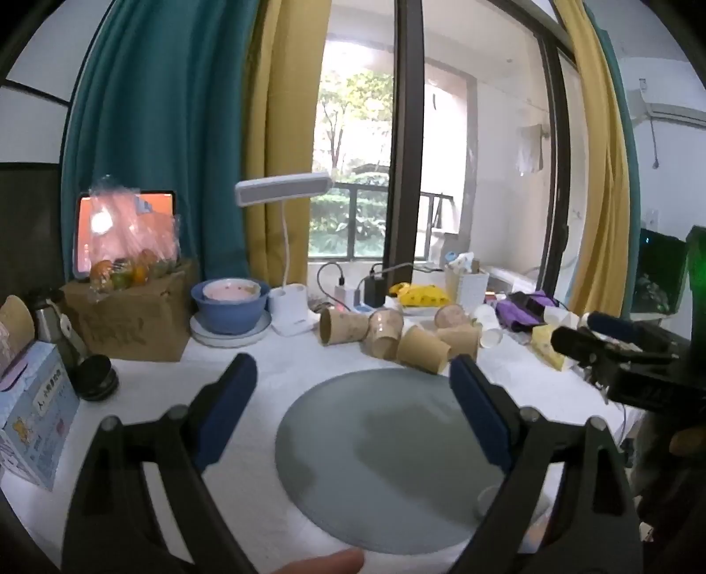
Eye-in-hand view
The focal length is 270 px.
What's the z-distance of the spot at pixel (433, 402) from the camera? Tell me briefly.
Answer: Approximately 360 mm.
how far away is the spot at pixel (197, 167) from the camera in this shot
Tell me briefly.
Answer: 484 mm, roughly.
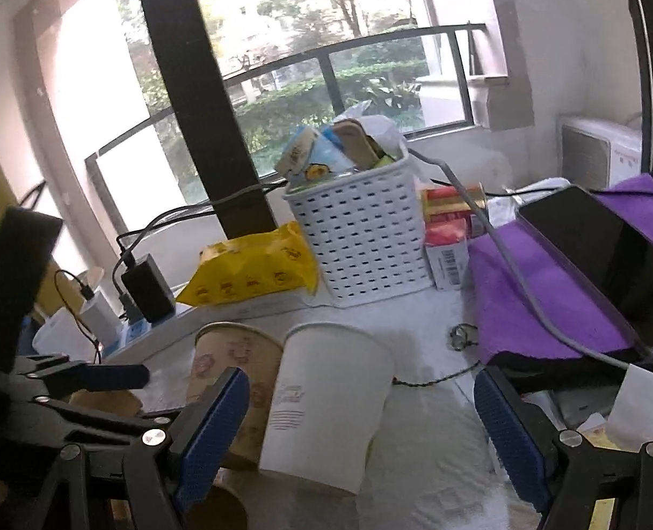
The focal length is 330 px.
What's the z-distance of the spot at pixel (428, 8) from the camera? Tell me briefly.
Answer: Approximately 1454 mm.
how far away is the spot at pixel (544, 352) from the camera in this shot
Tell me briefly.
Answer: 153 mm, roughly.
